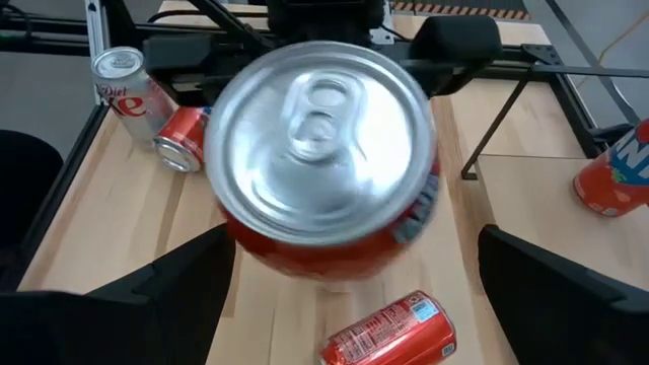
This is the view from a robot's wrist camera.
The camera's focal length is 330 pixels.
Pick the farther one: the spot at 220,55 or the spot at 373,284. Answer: the spot at 373,284
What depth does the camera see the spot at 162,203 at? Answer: 0.41 metres
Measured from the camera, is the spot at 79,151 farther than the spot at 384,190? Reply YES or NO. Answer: YES
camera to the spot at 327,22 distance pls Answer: 0.19 metres
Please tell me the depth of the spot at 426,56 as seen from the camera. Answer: 0.19 metres
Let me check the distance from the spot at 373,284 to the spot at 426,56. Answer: 0.26 metres
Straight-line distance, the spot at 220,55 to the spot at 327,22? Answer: 0.06 metres
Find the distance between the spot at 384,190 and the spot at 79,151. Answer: 0.50 metres
